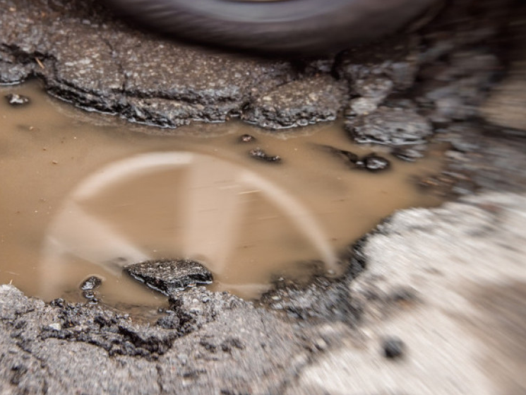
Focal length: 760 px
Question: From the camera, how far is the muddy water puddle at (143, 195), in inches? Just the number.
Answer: 35.4

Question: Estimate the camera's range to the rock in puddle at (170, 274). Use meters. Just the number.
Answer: 0.801

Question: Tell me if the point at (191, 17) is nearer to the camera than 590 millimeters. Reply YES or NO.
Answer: NO

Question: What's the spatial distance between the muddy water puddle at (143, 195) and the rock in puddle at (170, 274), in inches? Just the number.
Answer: 5.2

